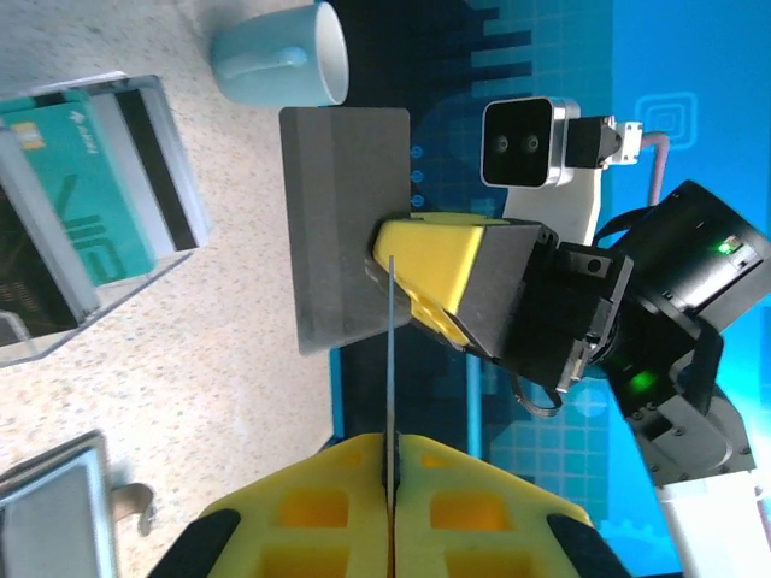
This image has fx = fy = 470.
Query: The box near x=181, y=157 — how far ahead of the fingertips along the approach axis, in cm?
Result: 18.1 centimeters
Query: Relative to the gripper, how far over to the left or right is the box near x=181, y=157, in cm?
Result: left: 11.2 centimeters
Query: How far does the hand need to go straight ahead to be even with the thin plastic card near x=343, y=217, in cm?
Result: 9.3 centimeters
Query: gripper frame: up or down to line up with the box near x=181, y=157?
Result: up
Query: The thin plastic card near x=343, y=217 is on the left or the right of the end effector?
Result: left
